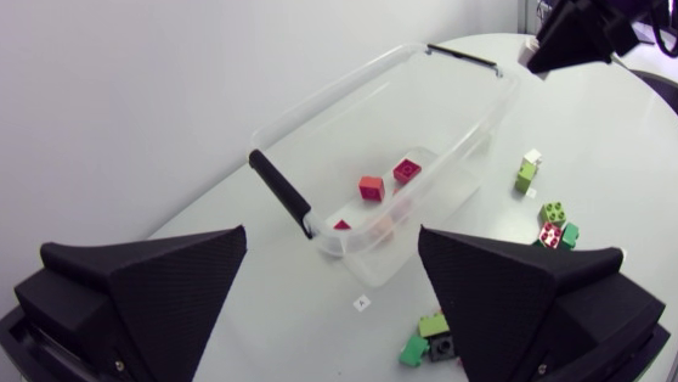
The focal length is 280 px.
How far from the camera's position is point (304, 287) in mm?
353

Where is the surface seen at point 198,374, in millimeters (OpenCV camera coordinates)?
(-191, 264, 288)

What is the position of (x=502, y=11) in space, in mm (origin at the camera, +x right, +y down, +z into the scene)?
(774, -803, 909)

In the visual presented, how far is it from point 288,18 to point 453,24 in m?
0.627

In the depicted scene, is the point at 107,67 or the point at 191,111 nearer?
the point at 107,67

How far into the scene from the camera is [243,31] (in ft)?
1.360

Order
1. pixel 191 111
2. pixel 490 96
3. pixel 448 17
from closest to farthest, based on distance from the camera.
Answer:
1. pixel 490 96
2. pixel 191 111
3. pixel 448 17

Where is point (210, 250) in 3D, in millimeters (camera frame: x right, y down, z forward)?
(-38, 19, 76)

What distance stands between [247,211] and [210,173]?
137mm

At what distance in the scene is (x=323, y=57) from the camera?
21.64 inches

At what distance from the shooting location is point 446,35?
2.505ft

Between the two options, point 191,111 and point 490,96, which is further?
point 191,111

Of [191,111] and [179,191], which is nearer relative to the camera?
[191,111]

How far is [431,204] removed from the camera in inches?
10.64

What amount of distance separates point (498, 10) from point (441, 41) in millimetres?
513

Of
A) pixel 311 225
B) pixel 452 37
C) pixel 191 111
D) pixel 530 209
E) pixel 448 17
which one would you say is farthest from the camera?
pixel 452 37

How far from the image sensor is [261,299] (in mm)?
353

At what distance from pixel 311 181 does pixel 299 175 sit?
0.075ft

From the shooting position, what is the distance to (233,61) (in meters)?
0.435

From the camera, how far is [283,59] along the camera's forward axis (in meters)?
0.494

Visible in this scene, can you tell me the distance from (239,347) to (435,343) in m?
0.244

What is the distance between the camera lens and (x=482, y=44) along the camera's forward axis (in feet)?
2.181

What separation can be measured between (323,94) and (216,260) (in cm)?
27.5
